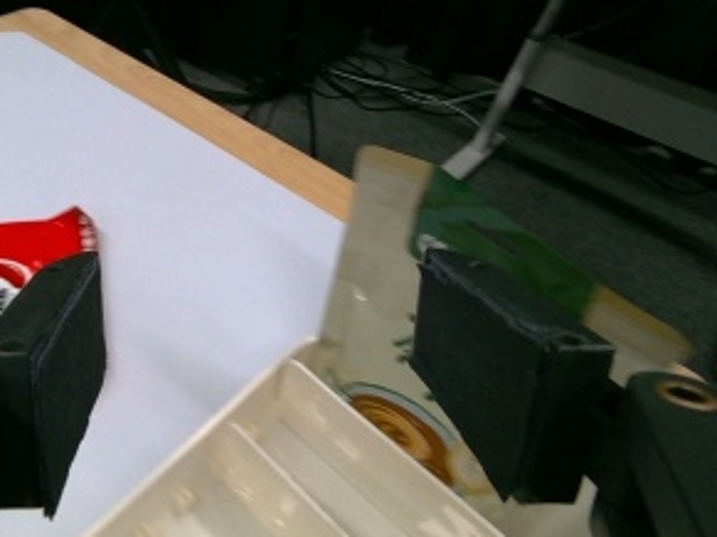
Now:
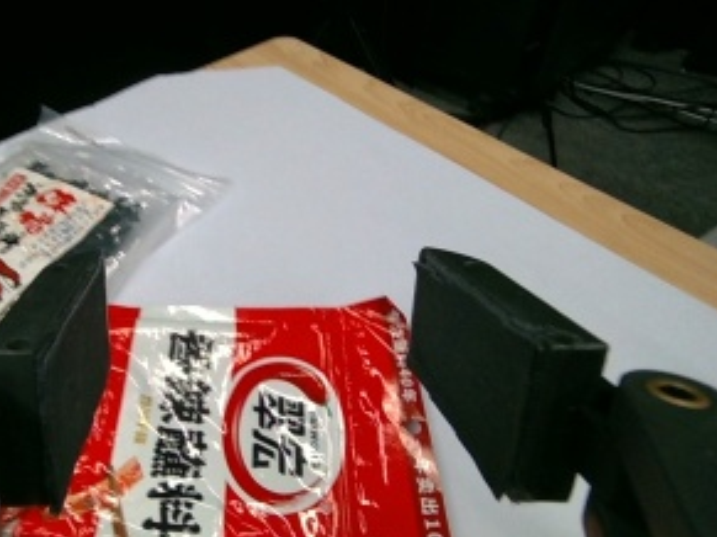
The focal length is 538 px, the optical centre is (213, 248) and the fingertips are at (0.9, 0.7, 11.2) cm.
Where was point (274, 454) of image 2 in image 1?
out of view
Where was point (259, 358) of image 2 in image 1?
out of view
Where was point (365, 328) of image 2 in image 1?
[64, 232]
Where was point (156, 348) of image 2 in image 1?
out of view
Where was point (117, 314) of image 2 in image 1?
out of view
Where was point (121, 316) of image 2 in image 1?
out of view
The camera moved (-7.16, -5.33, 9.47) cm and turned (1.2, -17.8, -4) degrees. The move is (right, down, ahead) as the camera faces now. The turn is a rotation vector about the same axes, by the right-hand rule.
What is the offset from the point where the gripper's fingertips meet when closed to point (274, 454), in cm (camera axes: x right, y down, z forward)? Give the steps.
In image 1: out of view, so can't triangulate
Estimated depth ≈ 26.7 cm
Right of the camera = (x - centre x) × depth / focal length = (274 - 213) × 26.7 / 538 = 3.0 cm
Down from the camera = (y - centre y) × depth / focal length = (454 - 248) × 26.7 / 538 = 10.2 cm
Offset = (right, down, depth) - fingertips = (3.0, 10.2, 26.7) - (0.9, 0.7, 11.2) = (2.1, 9.5, 15.5) cm
Is that point where the fingertips would close? no
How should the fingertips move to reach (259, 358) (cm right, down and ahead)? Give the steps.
In image 1: out of view, so can't triangulate
Estimated depth ≈ 30.9 cm
Right of the camera = (x - centre x) × depth / focal length = (259 - 213) × 30.9 / 538 = 2.6 cm
Down from the camera = (y - centre y) × depth / focal length = (358 - 248) × 30.9 / 538 = 6.3 cm
Offset = (right, down, depth) - fingertips = (2.6, 6.3, 30.9) - (0.9, 0.7, 11.2) = (1.7, 5.6, 19.7) cm
Is that point where the fingertips would close? no
